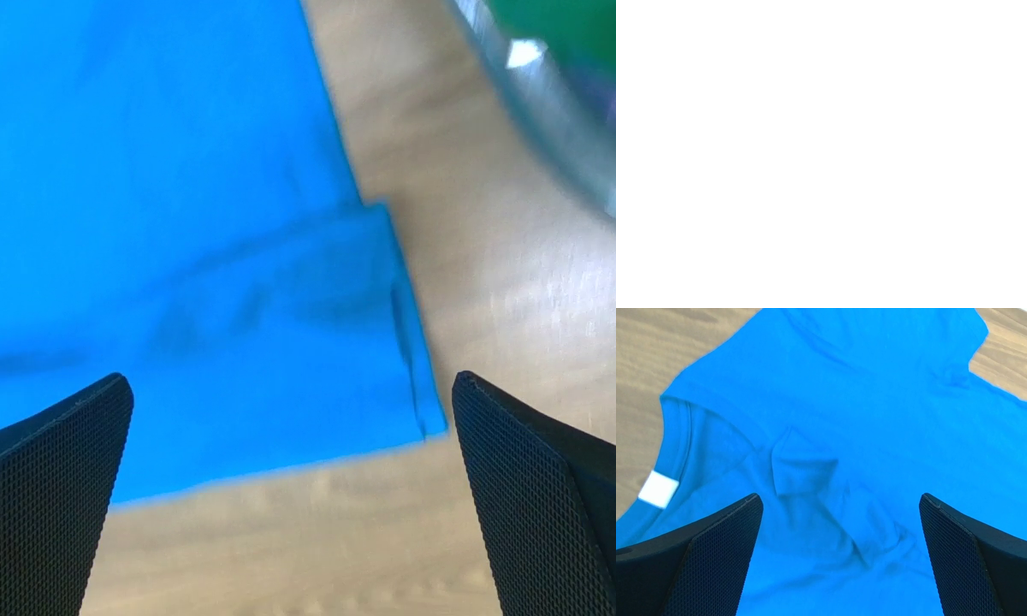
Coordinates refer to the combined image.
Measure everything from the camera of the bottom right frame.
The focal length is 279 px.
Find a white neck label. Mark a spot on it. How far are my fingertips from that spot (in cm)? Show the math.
Where the fingertips would meet: at (840, 501), depth ≈ 14.9 cm
White neck label: at (658, 489), depth ≈ 24.5 cm
Forward = object depth - fingertip depth = 24.5 - 14.9 = 9.6 cm
Right of the fingertips ≈ -16.6 cm
Down from the fingertips ≈ 0.2 cm
Total distance = √(forward² + right² + down²) = √(9.6² + (-16.6)² + 0.2²) = 19.2 cm
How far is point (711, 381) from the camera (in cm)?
25.8
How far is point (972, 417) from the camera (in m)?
0.300
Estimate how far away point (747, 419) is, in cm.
26.1
